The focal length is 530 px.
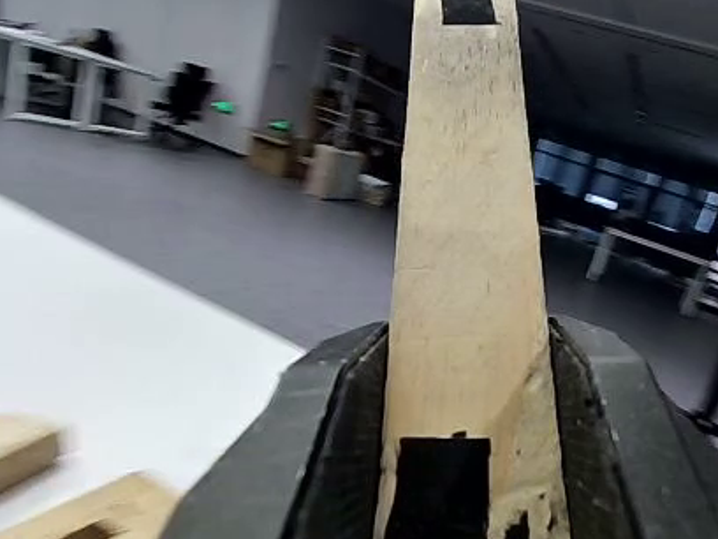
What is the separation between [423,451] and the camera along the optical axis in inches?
3.28

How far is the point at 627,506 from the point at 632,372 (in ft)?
0.07

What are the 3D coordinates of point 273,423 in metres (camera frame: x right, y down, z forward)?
(-0.010, 0.019, 0.069)

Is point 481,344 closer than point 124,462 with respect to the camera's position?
Yes

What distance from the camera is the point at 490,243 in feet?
0.33

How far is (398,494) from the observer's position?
82mm

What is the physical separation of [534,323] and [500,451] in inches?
0.93

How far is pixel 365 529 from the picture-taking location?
0.248 ft

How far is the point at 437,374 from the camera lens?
89 mm

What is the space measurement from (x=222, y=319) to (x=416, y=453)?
0.51 meters

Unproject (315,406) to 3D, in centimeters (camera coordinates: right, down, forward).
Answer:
(-0.5, 1.8, 7.0)

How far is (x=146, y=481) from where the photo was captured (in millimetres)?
287

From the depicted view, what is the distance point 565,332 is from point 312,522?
0.05 metres

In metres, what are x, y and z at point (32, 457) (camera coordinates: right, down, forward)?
(-0.168, 0.099, 0.308)

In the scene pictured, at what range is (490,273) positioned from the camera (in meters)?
0.10

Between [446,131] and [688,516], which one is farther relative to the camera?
[446,131]

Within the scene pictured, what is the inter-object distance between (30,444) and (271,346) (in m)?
0.25

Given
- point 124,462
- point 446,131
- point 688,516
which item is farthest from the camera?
point 124,462

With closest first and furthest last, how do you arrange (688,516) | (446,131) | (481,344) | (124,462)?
(688,516) < (481,344) < (446,131) < (124,462)

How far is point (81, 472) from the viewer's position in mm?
324

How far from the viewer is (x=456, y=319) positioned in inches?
3.68
